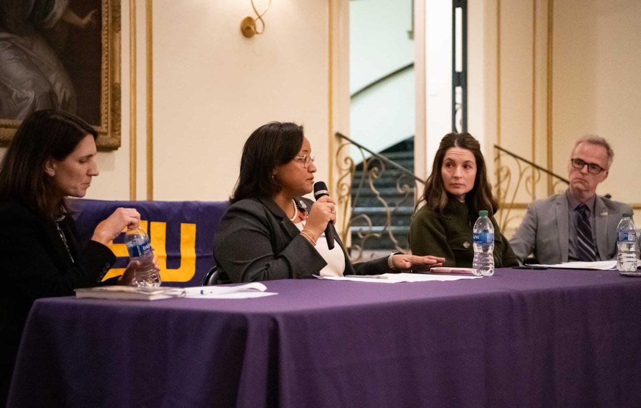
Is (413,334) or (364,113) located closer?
(413,334)

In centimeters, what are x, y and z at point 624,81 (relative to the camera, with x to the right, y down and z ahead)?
(285, -114, 732)

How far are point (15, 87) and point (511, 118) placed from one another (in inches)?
192

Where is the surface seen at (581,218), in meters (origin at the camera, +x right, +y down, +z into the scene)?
(1.32, 0.07, 3.94)

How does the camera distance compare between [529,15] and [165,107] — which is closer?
[165,107]

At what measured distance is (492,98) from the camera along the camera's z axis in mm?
7336

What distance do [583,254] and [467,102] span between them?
3.71 metres

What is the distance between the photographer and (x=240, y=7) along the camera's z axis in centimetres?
546

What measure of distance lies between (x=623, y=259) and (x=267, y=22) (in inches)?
138

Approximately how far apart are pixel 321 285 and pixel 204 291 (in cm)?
37

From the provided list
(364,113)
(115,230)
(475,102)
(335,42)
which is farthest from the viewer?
(364,113)

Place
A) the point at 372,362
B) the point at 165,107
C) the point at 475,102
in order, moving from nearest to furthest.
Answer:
1. the point at 372,362
2. the point at 165,107
3. the point at 475,102

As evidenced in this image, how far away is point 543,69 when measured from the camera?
7793mm

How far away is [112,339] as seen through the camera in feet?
5.56

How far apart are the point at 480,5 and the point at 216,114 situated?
3.17m

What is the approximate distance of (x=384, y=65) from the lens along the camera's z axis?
11000 mm

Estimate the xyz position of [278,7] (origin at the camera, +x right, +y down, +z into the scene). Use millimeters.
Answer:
(-310, -1438, 5711)

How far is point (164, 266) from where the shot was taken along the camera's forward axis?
4.38 m

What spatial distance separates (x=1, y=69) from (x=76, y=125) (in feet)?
6.71

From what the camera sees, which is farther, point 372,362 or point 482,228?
point 482,228

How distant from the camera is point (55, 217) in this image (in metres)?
2.35

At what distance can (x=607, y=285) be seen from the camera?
2322mm

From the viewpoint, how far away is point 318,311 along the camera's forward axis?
61.4 inches
